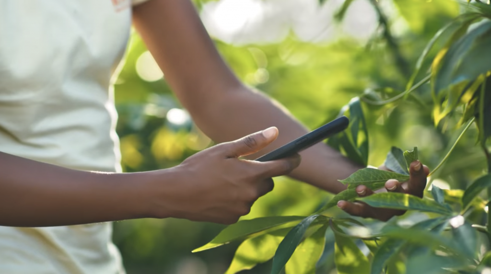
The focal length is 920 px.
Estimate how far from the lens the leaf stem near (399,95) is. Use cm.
113.8 centimetres
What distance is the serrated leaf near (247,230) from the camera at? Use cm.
103.3 centimetres
